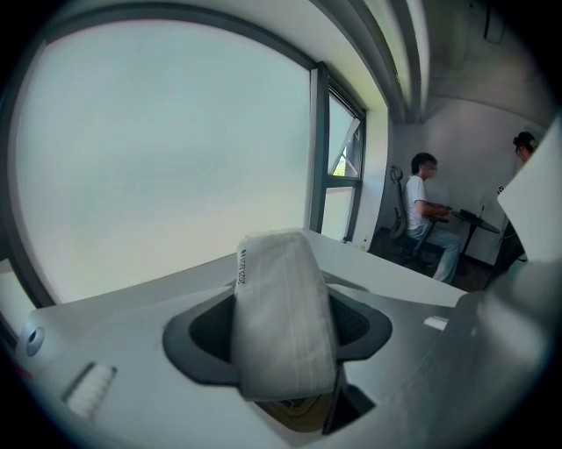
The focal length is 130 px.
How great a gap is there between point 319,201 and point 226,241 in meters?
0.649

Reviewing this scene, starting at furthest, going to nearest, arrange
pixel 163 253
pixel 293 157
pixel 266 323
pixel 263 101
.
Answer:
1. pixel 293 157
2. pixel 263 101
3. pixel 163 253
4. pixel 266 323

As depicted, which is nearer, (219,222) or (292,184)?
(219,222)

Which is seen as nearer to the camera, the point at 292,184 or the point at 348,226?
the point at 292,184

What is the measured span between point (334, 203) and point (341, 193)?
6.35 inches

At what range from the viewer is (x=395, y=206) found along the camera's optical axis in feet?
3.829

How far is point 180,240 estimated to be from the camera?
1.561 feet

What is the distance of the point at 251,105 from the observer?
0.502m

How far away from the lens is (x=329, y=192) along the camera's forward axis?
1.135m

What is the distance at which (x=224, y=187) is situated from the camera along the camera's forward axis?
0.550 m

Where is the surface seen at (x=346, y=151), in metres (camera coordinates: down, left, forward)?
(-0.864, -0.788, 1.398)

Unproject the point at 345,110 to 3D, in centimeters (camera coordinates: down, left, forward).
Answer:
(-115.7, -65.9, 103.7)

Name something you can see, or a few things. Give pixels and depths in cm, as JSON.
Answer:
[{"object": "packet", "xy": [284, 325], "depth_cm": 6.7}]

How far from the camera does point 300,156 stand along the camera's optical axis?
0.802 metres

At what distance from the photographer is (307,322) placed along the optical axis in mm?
68

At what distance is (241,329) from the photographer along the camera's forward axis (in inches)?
2.68

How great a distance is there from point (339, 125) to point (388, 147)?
23.32 inches

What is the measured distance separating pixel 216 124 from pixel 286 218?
653 millimetres
